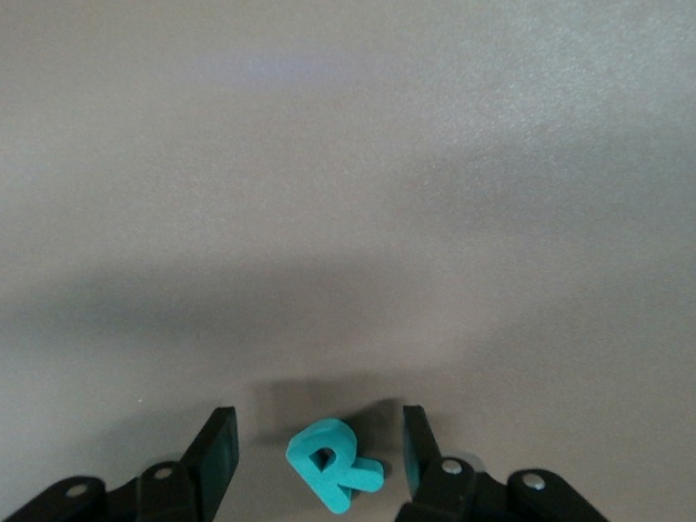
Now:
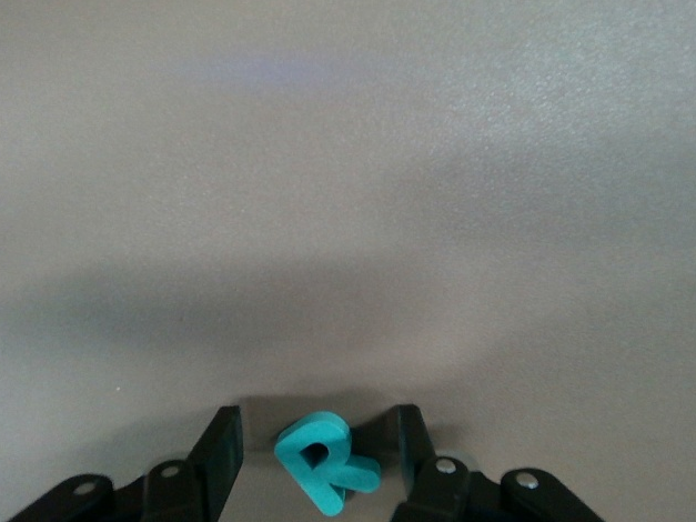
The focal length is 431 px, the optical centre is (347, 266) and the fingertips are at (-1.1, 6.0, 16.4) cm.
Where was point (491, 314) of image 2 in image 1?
[485, 304]
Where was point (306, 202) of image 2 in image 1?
[306, 201]
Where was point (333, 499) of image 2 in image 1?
[340, 498]
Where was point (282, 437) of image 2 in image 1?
[292, 441]
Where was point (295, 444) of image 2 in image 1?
[305, 449]
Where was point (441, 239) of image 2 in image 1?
[438, 232]
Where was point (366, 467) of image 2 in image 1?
[371, 468]
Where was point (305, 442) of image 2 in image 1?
[314, 447]
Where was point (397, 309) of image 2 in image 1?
[395, 300]
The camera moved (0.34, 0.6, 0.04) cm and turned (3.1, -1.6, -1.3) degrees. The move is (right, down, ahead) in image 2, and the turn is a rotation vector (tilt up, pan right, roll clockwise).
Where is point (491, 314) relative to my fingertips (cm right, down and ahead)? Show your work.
In image 1: (485, 304)
Lens distortion: small
Without the rotation = (485, 304) rotated by (-3.1, 1.6, 1.3) degrees = (498, 331)
Shift in y = 331 - 314 = 17 px
Pixels from centre = 331 - 266 = 65 px
Depth = (focal length · move down - pixels from centre · move ahead) / shift = (431 · 0.6 - 65 · 0.04) / 17 = (258.6 - 2.6) / 17 = 256 / 17 = 15.1 cm
Right of the camera = (x - centre x) · depth / focal length = (491 - 347) · 15.1 / 431 = 5.0 cm
Down from the camera = (y - centre y) · depth / focal length = (314 - 266) · 15.1 / 431 = 1.7 cm
Offset = (right, down, depth) - fingertips = (5.0, 1.7, 15.1) - (-1.1, 6.0, 16.4) = (6.1, -4.3, -1.3) cm
Is that point where the fingertips would close? no
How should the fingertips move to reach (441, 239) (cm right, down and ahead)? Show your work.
In image 1: (438, 232)
Lens distortion: small
Without the rotation = (438, 232) rotated by (-3.1, 1.6, 1.3) degrees = (451, 257)
Shift in y = 257 - 239 = 18 px
Pixels from centre = 257 - 266 = -9 px
Depth = (focal length · move down - pixels from centre · move ahead) / shift = (431 · 0.6 - (-9) · 0.04) / 18 = (258.6 - (-0.36)) / 18 = 258.96 / 18 = 14.4 cm
Right of the camera = (x - centre x) · depth / focal length = (441 - 347) · 14.4 / 431 = 3.1 cm
Down from the camera = (y - centre y) · depth / focal length = (239 - 266) · 14.4 / 431 = -0.9 cm
Offset = (right, down, depth) - fingertips = (3.1, -0.9, 14.4) - (-1.1, 6.0, 16.4) = (4.2, -6.9, -2.0) cm
Is that point where the fingertips would close? no
